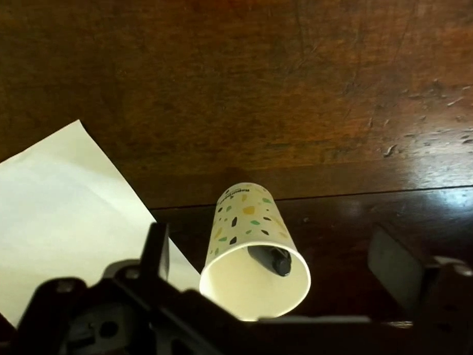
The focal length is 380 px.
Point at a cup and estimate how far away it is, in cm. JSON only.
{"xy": [246, 284], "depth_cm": 34.6}
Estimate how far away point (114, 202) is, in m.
0.404
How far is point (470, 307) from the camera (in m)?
0.092
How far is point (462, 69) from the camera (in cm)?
31.2
